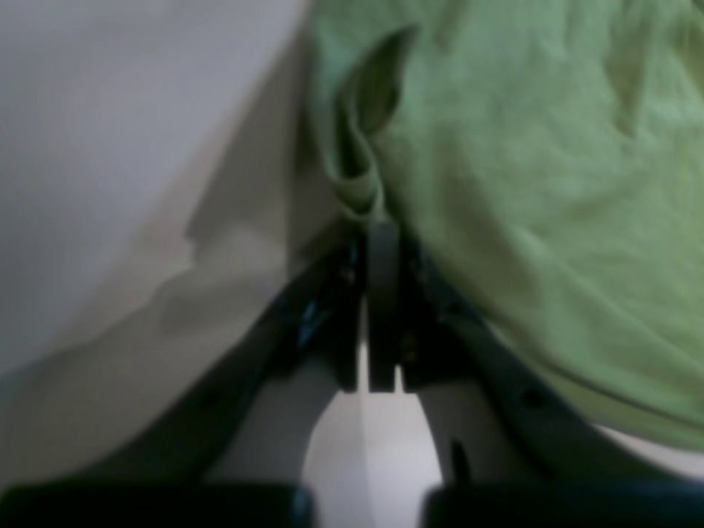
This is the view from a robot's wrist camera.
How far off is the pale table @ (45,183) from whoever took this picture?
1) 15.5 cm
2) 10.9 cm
2) 10.9 cm
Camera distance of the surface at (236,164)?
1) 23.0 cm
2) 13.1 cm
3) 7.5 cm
2) 13.1 cm
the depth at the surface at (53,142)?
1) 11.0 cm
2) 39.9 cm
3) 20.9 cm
1) 11.0 cm
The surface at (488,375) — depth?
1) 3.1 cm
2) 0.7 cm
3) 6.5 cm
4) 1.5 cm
3) 6.5 cm
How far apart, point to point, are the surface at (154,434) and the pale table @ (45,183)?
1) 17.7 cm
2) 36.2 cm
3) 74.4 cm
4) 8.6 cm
4) 8.6 cm
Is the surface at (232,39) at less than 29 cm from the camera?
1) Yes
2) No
1) Yes
